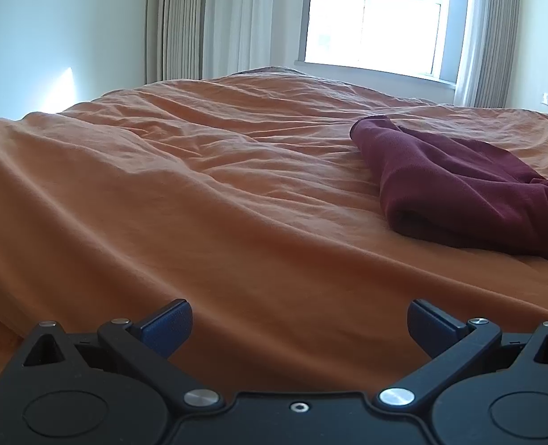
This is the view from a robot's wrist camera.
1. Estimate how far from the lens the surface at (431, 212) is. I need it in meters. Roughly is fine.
Looks like 0.2 m.
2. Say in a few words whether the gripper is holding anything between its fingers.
No, it's empty.
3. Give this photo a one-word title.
Bedroom
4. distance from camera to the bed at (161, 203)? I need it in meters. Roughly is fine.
The bed at (161, 203) sits about 0.2 m away.
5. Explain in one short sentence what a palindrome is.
A palindrome is a word or phrase that reads the same backwards as forwards.
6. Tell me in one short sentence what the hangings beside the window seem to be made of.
They seem to be made of fabric.
